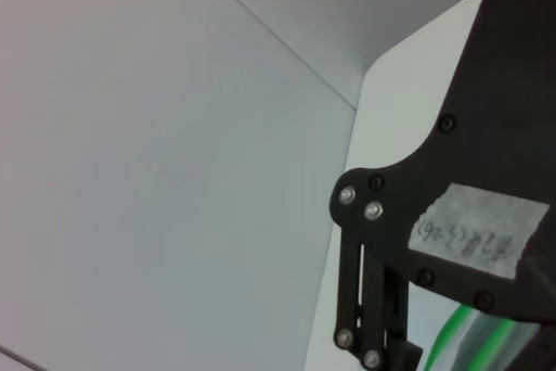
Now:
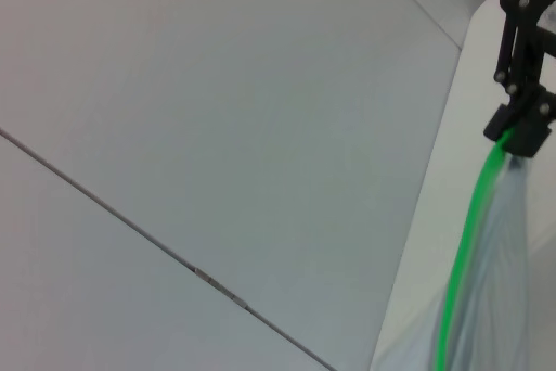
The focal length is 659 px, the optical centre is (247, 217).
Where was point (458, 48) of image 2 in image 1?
[354, 109]
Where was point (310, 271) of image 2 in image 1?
[212, 368]
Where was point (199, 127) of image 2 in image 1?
[75, 220]
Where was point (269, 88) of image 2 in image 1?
[155, 168]
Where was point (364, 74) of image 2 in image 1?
[259, 143]
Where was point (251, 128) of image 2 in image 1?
[137, 214]
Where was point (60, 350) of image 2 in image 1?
out of view
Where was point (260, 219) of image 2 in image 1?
[152, 317]
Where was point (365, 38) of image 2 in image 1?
[258, 106]
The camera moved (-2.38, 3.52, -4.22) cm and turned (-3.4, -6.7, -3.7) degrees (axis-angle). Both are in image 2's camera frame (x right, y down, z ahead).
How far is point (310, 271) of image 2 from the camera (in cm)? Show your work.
Match in image 1: (212, 368)
Lens distortion: small
Corrected for the turn = (212, 368) rotated by (3.4, 6.7, 3.7) degrees = (281, 327)
Shift in y = 327 - 271 = 56 px
Pixels from centre = 327 - 217 = 110 px
Depth = (focal length × move down - pixels from centre × move ahead) / shift = (659 × 3.52 - 110 × (-4.22)) / 56 = (2319.68 - (-464.2)) / 56 = 2783.88 / 56 = 49.7 cm
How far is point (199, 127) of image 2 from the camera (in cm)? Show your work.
Match in image 1: (75, 220)
Lens distortion: small
Corrected for the turn = (75, 220) rotated by (3.4, 6.7, 3.7) degrees = (156, 173)
Shift in y = 173 - 127 = 46 px
Pixels from centre = 173 - 217 = -44 px
Depth = (focal length × move down - pixels from centre × move ahead) / shift = (659 × 3.52 - (-44) × (-4.22)) / 46 = (2319.68 - 185.68) / 46 = 2134 / 46 = 46.4 cm
